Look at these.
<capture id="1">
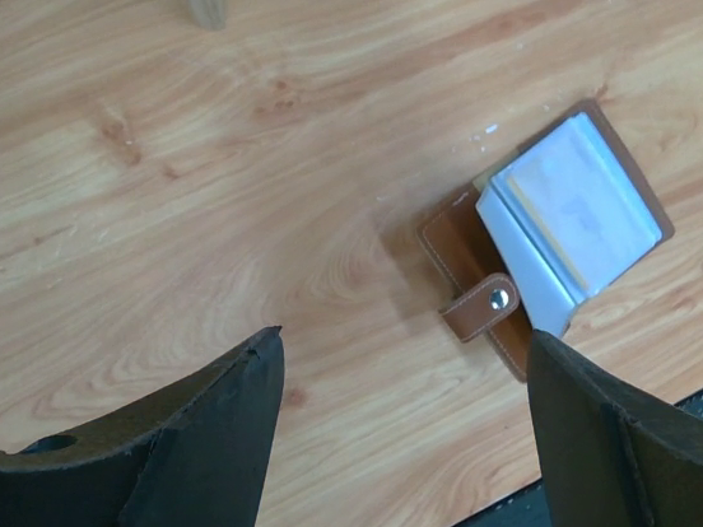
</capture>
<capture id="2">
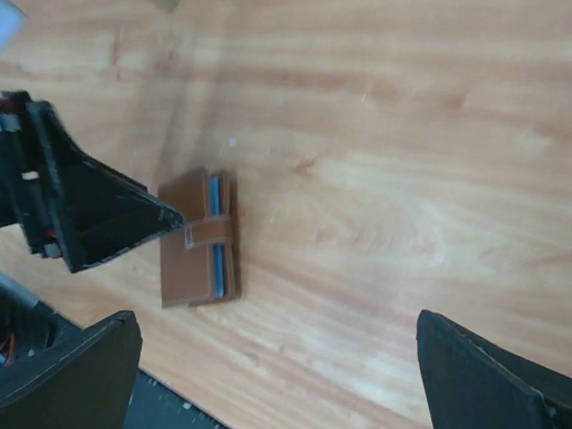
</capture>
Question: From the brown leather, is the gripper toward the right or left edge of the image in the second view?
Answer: right

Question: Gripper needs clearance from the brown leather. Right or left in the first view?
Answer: left

